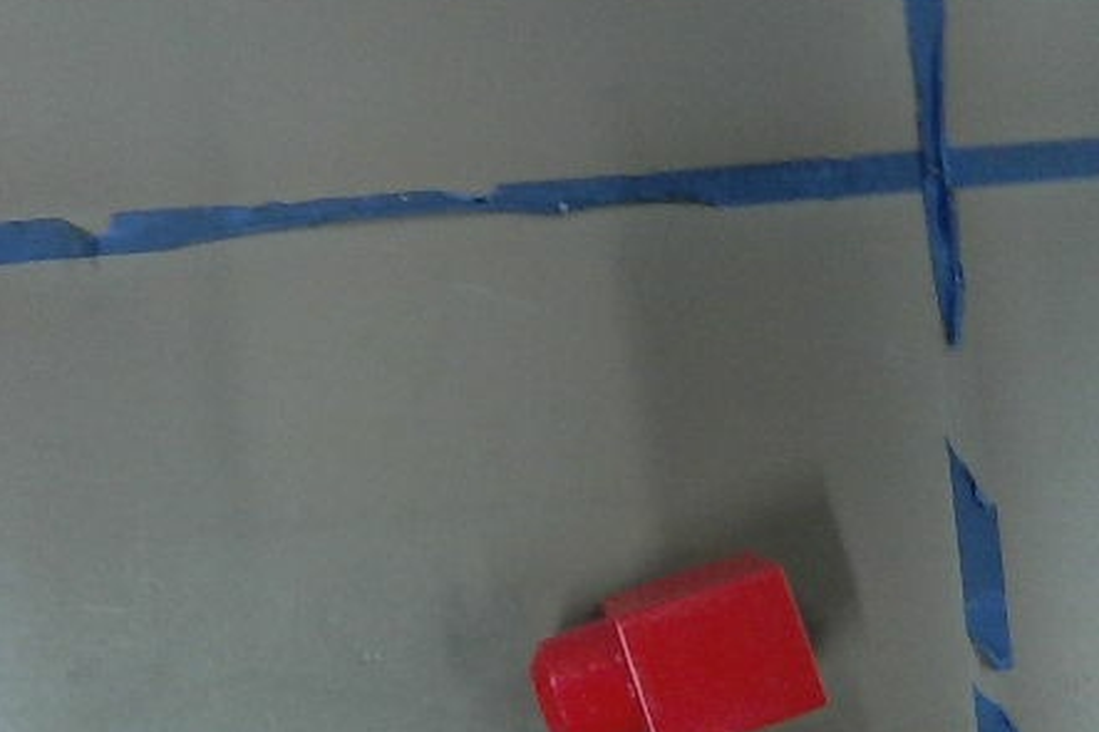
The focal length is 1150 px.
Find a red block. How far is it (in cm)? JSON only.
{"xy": [695, 658], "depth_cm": 23.8}
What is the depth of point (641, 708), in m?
0.240
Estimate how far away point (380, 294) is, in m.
0.272
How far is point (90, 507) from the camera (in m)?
0.268
